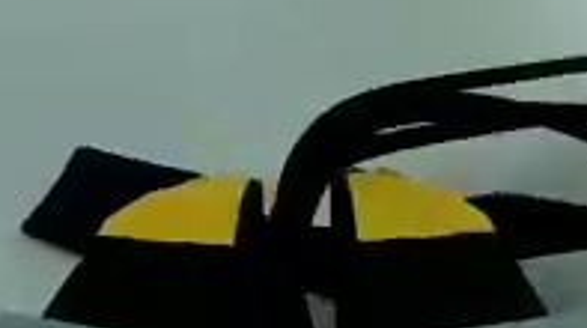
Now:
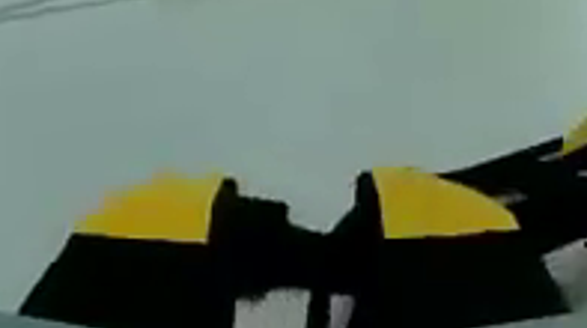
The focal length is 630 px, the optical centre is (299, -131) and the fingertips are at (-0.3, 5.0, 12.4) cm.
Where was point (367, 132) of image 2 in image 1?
[293, 100]
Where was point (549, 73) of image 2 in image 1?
[498, 42]
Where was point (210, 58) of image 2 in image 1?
[132, 21]
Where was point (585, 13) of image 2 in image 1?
out of view
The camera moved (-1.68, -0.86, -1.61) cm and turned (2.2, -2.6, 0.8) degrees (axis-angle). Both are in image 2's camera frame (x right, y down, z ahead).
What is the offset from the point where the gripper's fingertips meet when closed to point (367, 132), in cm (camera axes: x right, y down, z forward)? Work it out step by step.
In image 1: (293, 100)
Lens distortion: too large to triangulate
Depth by eye: about 20.1 cm
Right of the camera: about 2.3 cm
Down from the camera: about 9.0 cm
Offset = (right, down, depth) - fingertips = (2.3, 9.0, 20.1) - (-0.3, 5.0, 12.4) = (2.6, 4.0, 7.7) cm
Would closing now pinch that exact spot? no
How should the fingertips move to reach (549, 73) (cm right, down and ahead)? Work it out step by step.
In image 1: (498, 42)
Lens distortion: too large to triangulate
Depth by eye: about 22.0 cm
Right of the camera: about 9.6 cm
Down from the camera: about 7.8 cm
Offset = (right, down, depth) - fingertips = (9.6, 7.8, 22.0) - (-0.3, 5.0, 12.4) = (9.9, 2.8, 9.6) cm
Would closing now pinch that exact spot? no
